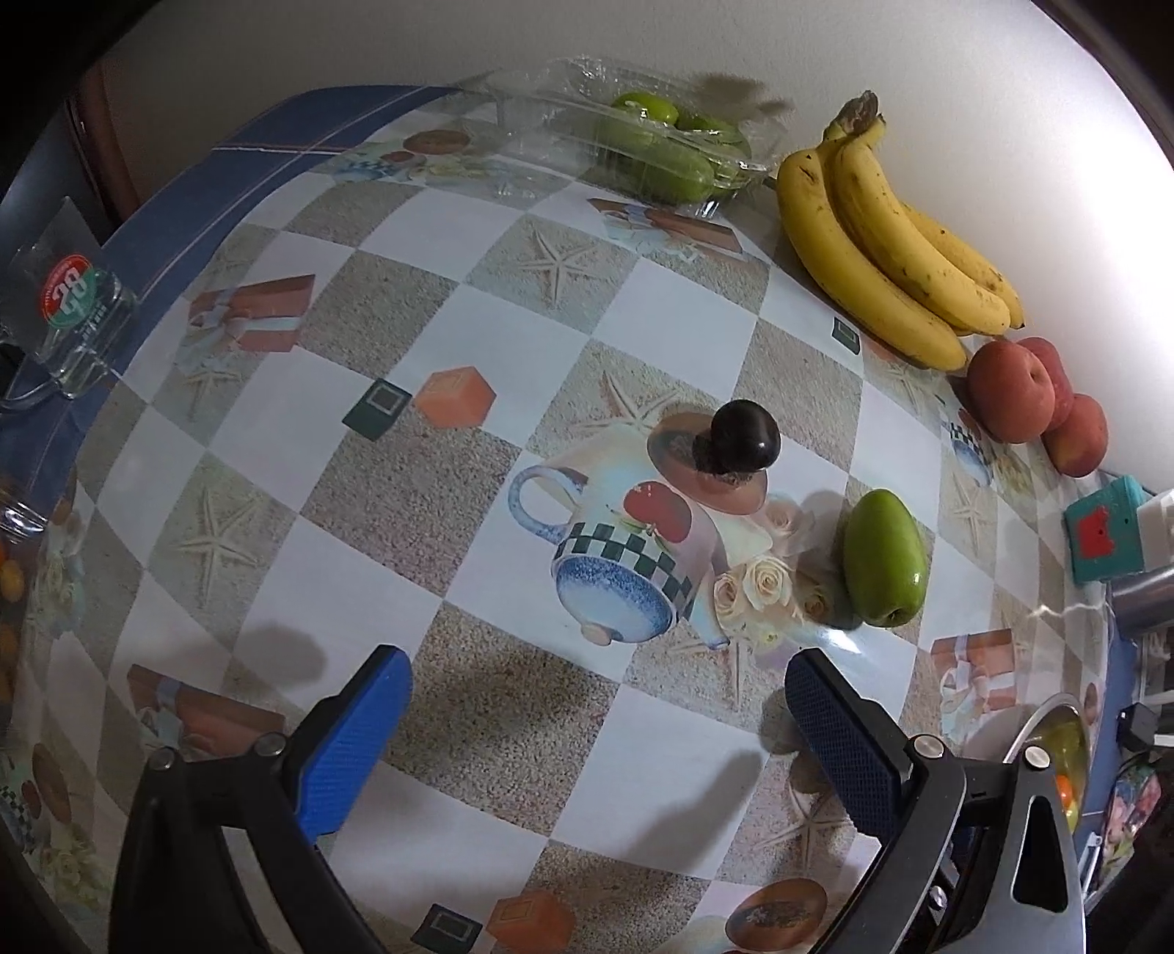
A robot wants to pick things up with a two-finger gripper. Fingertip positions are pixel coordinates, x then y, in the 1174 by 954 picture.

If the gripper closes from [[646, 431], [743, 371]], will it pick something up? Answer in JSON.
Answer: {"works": false, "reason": "misses"}

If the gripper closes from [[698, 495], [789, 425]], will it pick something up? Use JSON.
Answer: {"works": true}

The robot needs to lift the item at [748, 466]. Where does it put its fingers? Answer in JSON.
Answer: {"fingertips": [[693, 398], [780, 490]]}

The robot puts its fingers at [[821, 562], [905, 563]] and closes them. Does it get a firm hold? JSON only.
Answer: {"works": true}

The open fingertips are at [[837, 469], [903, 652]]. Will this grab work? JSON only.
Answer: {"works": true}

